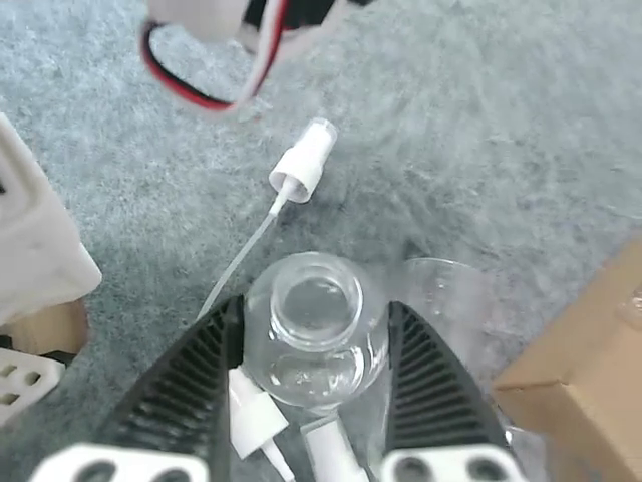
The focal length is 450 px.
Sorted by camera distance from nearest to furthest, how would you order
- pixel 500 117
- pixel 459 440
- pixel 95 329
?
1. pixel 459 440
2. pixel 95 329
3. pixel 500 117

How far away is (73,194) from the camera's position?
20.7cm

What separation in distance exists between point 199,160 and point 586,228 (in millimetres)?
220

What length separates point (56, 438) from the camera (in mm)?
174

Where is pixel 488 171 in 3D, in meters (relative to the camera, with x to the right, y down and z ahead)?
(0.091, -0.041, 0.261)

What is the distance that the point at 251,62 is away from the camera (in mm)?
251

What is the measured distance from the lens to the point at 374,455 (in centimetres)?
19.7

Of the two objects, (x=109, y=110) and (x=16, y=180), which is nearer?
(x=16, y=180)

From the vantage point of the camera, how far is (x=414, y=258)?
233mm

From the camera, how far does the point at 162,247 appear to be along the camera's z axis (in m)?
0.208

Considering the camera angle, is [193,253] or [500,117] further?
[500,117]

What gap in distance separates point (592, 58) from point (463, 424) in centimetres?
32.1

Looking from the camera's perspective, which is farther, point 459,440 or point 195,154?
point 195,154

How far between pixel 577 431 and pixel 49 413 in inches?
8.30

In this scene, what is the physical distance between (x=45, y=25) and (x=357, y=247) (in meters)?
0.197

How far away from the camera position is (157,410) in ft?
0.284

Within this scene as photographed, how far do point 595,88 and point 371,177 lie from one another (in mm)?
181

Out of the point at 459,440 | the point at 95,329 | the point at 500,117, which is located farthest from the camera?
the point at 500,117

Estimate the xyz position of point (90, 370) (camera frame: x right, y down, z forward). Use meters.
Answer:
(-0.097, 0.052, 0.185)

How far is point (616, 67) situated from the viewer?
31.8 cm

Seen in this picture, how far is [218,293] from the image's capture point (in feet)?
0.641

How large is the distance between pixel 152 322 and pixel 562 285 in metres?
0.209

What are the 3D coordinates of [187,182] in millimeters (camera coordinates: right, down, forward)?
(-70, -29, 221)
